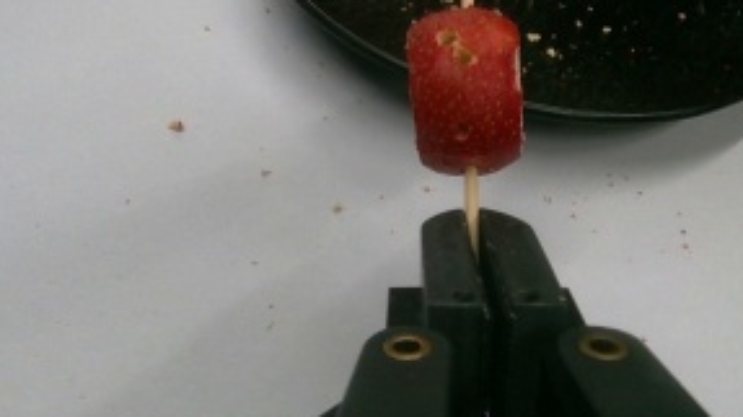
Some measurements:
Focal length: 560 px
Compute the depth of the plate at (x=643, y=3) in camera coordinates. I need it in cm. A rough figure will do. about 22cm
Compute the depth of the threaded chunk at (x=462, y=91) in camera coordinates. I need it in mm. about 82mm
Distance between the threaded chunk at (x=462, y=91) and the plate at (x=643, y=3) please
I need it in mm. about 177mm
